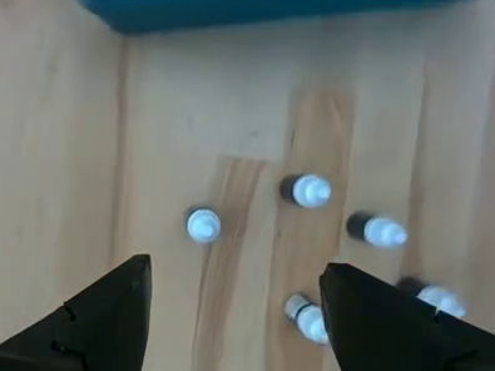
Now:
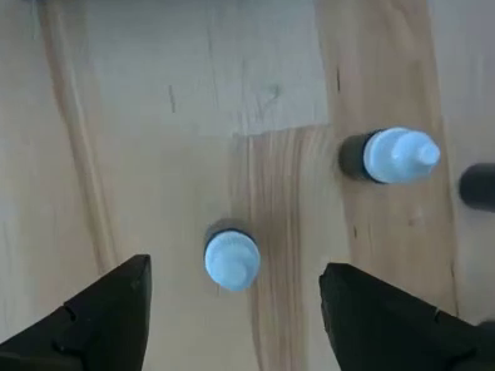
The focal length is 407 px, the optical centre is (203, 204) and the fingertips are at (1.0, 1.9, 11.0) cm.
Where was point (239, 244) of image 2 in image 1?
[212, 216]
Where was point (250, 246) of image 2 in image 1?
[217, 220]
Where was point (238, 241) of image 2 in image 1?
[211, 215]
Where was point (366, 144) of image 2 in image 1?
[296, 180]
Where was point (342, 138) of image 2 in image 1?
[285, 173]
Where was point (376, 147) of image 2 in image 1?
[300, 183]
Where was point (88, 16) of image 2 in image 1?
[149, 56]
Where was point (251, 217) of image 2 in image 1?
[219, 206]
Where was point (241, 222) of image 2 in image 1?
[213, 207]
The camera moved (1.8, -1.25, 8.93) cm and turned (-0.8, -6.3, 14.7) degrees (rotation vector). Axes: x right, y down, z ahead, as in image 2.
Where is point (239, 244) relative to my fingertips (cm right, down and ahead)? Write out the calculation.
Same point in image 1: (212, 216)
Lens distortion: small
Without the rotation = (212, 216) rotated by (0.8, 6.3, -14.7) degrees = (259, 202)
Shift in y = 202 - 244 = -42 px
Pixels from centre = 202 - 204 = -2 px
Depth = (focal length × move down - pixels from centre × move ahead) / shift = (407 × (-1.25) - (-2) × 8.93) / (-42) = (-508.75 - (-17.86)) / (-42) = -490.89 / (-42) = 11.7 cm
Right of the camera = (x - centre x) × depth / focal length = (239 - 203) × 11.7 / 407 = 1.0 cm
Down from the camera = (y - centre y) × depth / focal length = (244 - 204) × 11.7 / 407 = 1.1 cm
From the fingertips = (right, down, depth) - fingertips = (1.0, 1.1, 11.7) - (1.0, 1.9, 11.0) = (0.0, -0.8, 0.7) cm
Would closing now pinch that exact spot? maybe
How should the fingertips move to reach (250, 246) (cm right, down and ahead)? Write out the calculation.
Same point in image 1: (217, 220)
Lens distortion: small
Without the rotation = (217, 220) rotated by (0.8, 6.3, -14.7) degrees = (265, 205)
Shift in y = 205 - 246 = -41 px
Pixels from centre = 205 - 204 = 1 px
Depth = (focal length × move down - pixels from centre × move ahead) / shift = (407 × (-1.25) - 1 × 8.93) / (-41) = (-508.75 - 8.93) / (-41) = -517.68 / (-41) = 12.6 cm
Right of the camera = (x - centre x) × depth / focal length = (250 - 203) × 12.6 / 407 = 1.5 cm
Down from the camera = (y - centre y) × depth / focal length = (246 - 204) × 12.6 / 407 = 1.3 cm
From the fingertips = (right, down, depth) - fingertips = (1.5, 1.3, 12.6) - (1.0, 1.9, 11.0) = (0.5, -0.6, 1.6) cm
Would closing now pinch that exact spot? no
